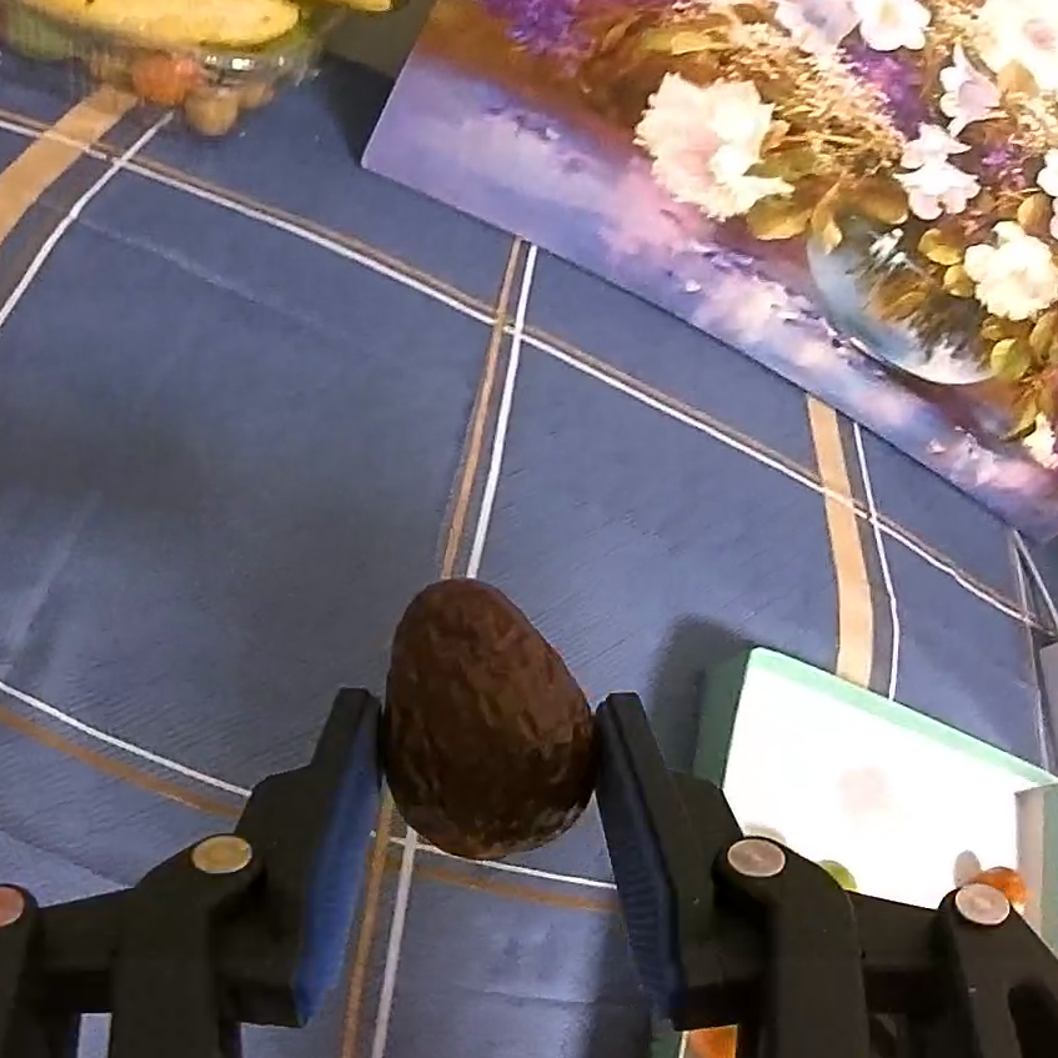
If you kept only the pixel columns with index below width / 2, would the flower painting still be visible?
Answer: no
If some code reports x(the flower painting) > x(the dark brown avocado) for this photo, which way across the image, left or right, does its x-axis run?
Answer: right
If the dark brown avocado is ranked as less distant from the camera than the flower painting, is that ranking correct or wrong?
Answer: correct
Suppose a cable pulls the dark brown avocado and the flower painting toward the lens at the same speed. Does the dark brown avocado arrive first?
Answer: yes
